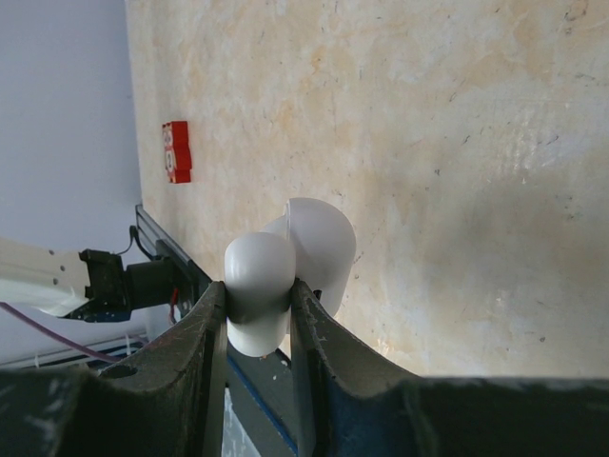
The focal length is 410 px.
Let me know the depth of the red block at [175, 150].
45.3 centimetres

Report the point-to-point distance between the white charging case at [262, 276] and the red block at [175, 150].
36.6 centimetres

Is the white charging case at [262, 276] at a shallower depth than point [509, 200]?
yes

